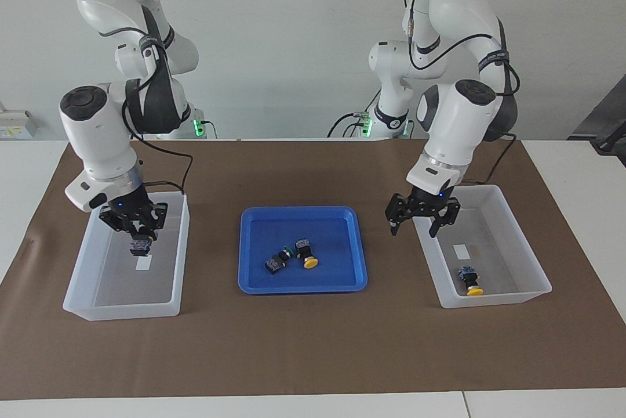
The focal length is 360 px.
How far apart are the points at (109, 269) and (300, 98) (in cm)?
129.4
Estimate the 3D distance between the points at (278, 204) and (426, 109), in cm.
53.5
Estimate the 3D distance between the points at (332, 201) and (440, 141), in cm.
48.7
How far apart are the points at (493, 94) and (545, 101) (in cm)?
176.9
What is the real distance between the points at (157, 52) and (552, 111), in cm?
222.3
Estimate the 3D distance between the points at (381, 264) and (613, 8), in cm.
164.4
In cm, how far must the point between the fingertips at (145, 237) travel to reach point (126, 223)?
7.9
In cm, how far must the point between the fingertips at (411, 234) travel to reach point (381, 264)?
18.4
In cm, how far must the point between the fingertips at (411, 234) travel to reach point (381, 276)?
18.5
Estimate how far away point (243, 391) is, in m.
0.784
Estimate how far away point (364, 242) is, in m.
1.008
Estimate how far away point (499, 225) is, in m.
1.021
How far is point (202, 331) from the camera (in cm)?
85.8
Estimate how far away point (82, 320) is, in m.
0.860
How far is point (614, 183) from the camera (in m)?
1.179
